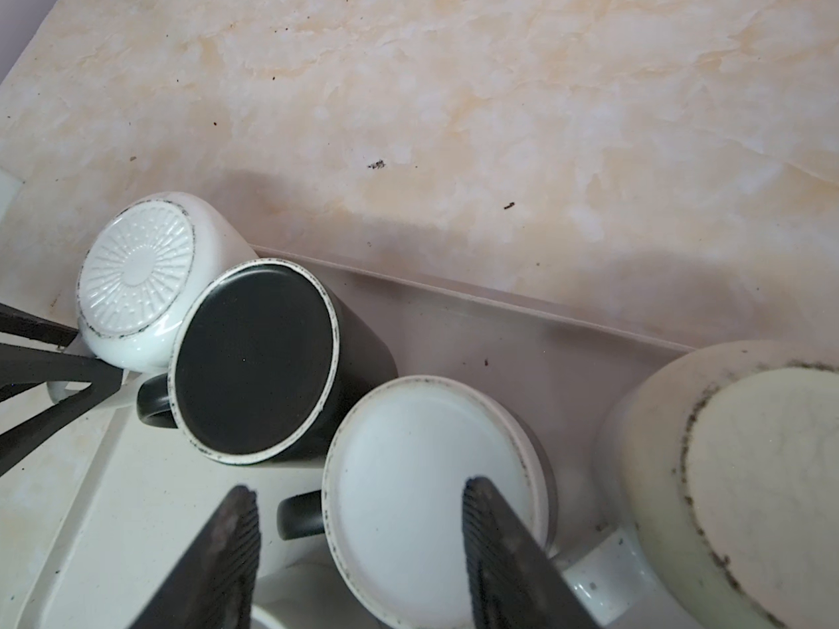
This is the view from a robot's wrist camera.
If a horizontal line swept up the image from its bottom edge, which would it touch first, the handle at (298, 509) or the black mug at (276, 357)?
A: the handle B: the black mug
A
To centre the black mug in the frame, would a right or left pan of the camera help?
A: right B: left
B
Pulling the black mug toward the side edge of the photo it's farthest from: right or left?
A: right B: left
A
